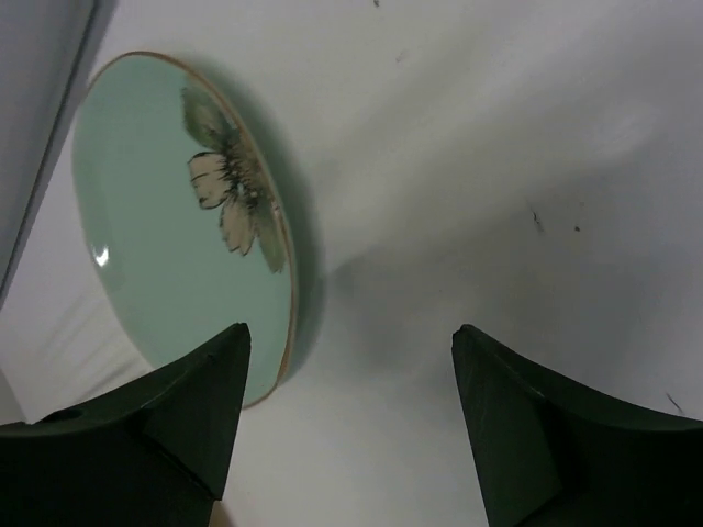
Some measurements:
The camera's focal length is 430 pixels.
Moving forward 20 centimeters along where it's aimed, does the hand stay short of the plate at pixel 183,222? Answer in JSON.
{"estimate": false}
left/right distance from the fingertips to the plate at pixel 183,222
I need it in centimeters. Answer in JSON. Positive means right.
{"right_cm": -9.6}
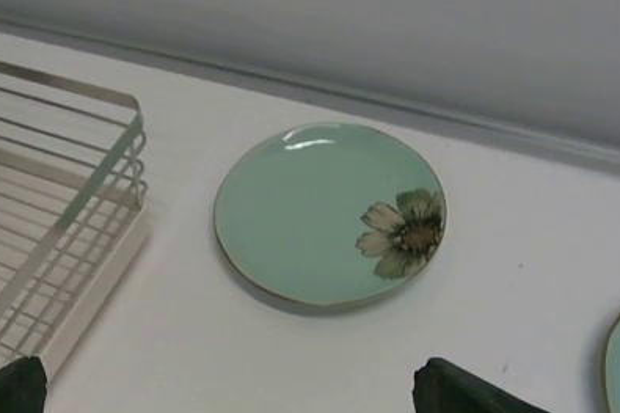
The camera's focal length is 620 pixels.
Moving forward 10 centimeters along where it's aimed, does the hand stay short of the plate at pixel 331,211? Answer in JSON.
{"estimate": true}
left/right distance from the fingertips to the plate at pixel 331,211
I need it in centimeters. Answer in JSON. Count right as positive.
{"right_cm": 8.7}
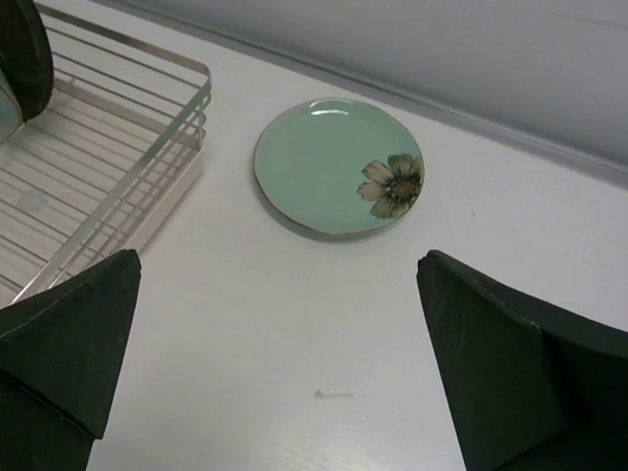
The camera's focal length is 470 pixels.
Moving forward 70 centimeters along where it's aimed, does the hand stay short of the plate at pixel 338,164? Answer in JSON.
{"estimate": false}
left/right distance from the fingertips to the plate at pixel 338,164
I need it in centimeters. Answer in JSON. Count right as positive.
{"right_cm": 6.7}
